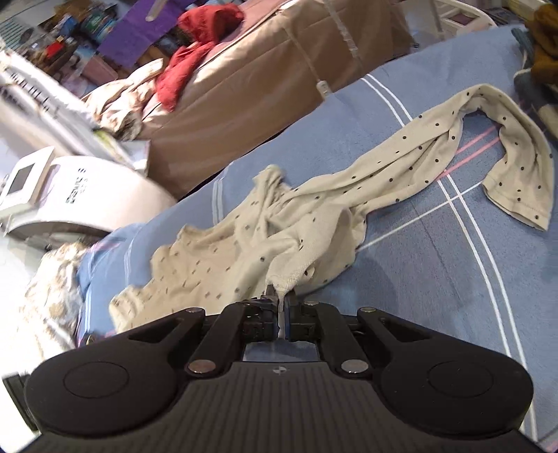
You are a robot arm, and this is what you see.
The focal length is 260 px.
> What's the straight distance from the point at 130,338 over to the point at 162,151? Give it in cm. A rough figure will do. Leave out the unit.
125
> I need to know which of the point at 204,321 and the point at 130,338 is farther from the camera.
point at 204,321
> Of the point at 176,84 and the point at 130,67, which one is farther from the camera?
point at 130,67
